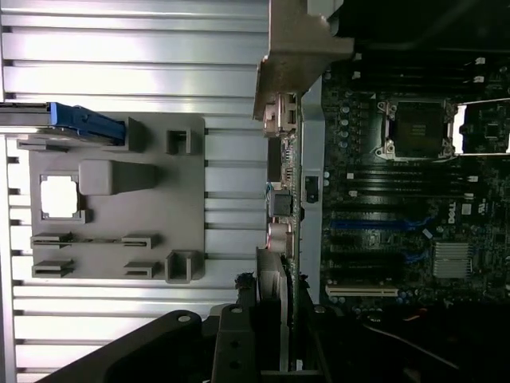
Tell me the x, y and z of the CPU socket as seen from the camera, in meters, with x right, y down, z forward.

0.196, -0.079, 0.375

